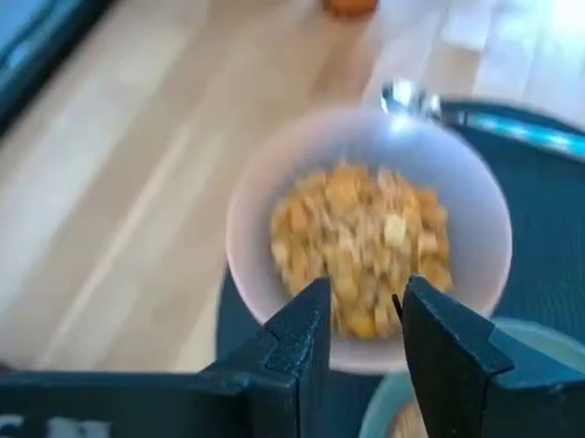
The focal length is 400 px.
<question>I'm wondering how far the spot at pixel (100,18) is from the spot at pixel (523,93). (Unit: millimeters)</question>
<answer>Roughly 428 mm.</answer>
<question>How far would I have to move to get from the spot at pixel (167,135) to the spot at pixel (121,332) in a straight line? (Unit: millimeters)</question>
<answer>About 170 mm apart.</answer>
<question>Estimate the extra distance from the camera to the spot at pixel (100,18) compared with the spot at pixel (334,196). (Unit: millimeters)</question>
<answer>Depth difference is 142 mm.</answer>
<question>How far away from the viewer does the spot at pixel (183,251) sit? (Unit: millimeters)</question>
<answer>The depth is 312 mm.</answer>
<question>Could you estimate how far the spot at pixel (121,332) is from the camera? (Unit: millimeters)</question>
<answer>Its depth is about 290 mm.</answer>
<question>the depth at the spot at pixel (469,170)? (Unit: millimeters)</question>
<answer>265 mm, roughly.</answer>
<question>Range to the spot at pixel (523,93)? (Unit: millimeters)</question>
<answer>It's 342 mm away.</answer>
